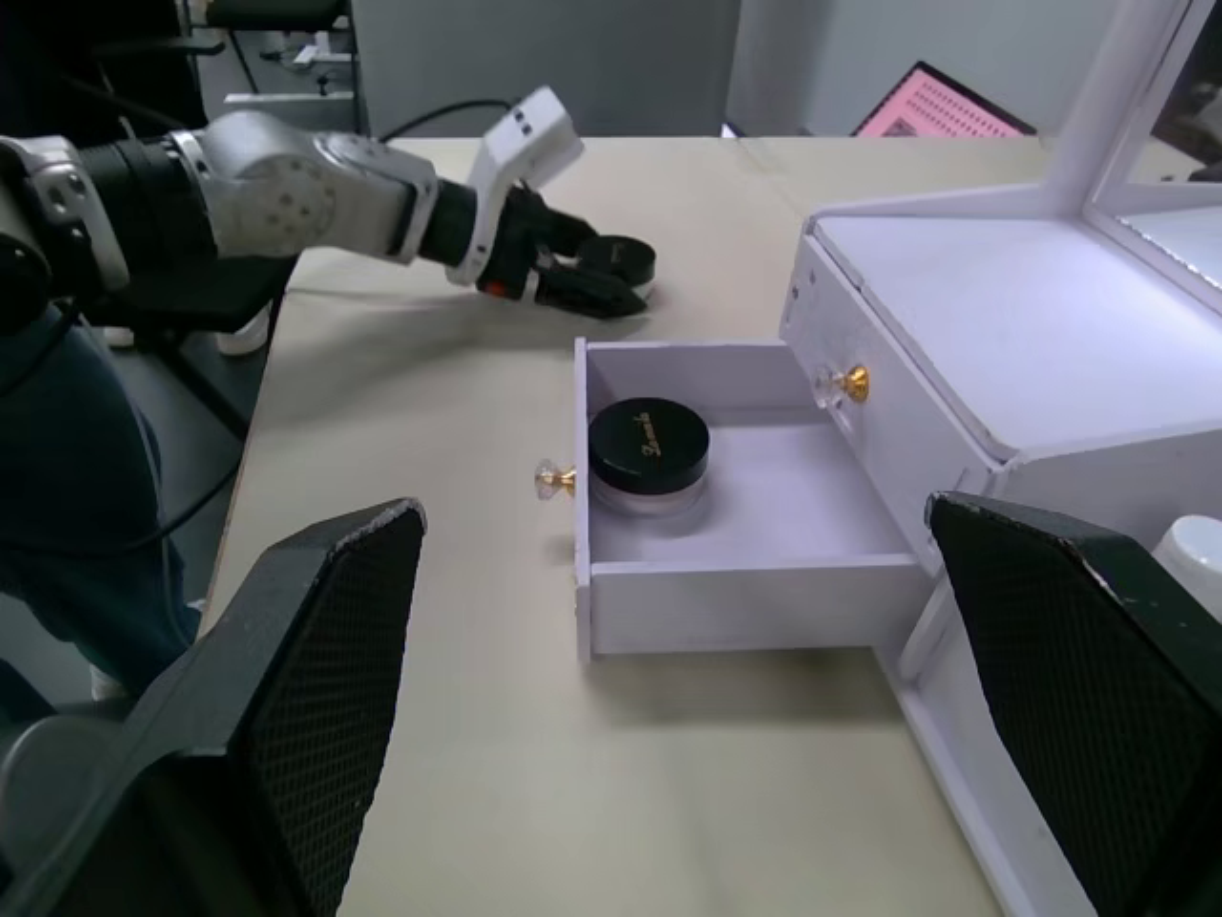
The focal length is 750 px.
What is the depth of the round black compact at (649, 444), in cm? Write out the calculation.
Actual span ≈ 5.3 cm
Edges: (649, 398), (649, 514)
Apparent span = 514 − 398 = 116 px
Distance = focal length × actual span ÷ apparent span = 750 × 5.3 ÷ 116 = 34.3 cm
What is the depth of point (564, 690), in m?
0.274
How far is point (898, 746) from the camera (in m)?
0.265
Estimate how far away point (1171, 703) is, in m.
0.061
